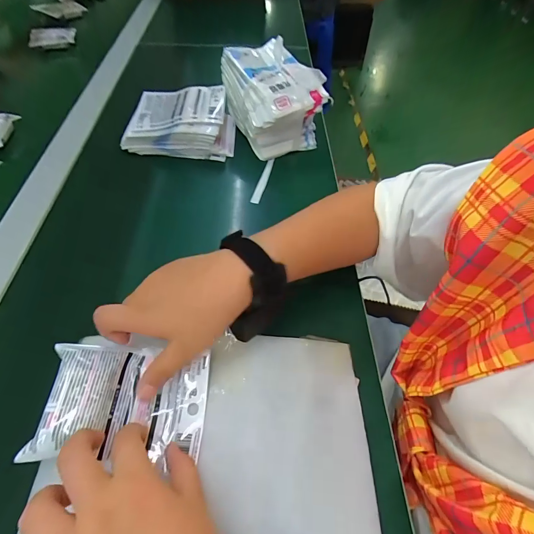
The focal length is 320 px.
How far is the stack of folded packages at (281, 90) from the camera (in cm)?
52.2
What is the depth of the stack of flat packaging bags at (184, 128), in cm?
53.1
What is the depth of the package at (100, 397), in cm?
26.9
